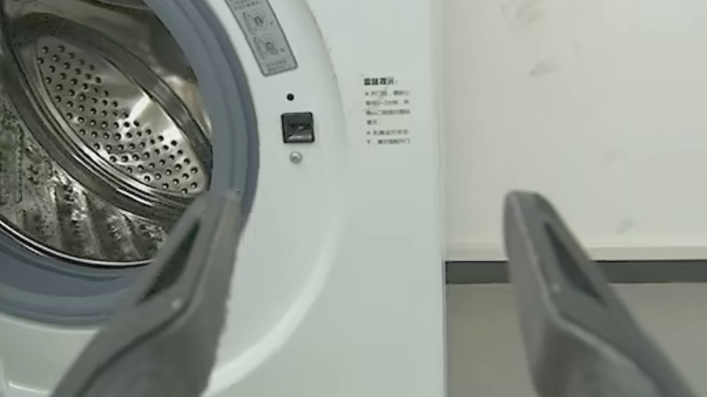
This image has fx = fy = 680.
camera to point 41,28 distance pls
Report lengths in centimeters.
87.4 centimeters

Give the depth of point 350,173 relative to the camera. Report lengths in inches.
18.5 inches

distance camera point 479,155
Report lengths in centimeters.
108.8 centimeters

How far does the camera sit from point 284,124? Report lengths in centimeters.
47.8 centimeters

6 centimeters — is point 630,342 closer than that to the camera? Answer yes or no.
No

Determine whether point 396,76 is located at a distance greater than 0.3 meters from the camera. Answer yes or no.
Yes

